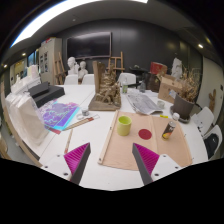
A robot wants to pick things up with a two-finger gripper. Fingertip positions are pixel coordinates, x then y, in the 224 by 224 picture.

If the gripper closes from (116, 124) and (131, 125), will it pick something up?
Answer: Yes

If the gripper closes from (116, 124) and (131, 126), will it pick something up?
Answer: Yes

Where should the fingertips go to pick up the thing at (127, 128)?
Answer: [[116, 122], [131, 124]]

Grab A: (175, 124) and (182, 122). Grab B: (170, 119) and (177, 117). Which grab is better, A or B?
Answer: B

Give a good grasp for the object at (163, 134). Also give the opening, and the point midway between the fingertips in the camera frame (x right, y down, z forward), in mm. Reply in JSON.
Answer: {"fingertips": [[170, 119], [179, 119]], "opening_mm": 70, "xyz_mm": [347, 45, 391]}

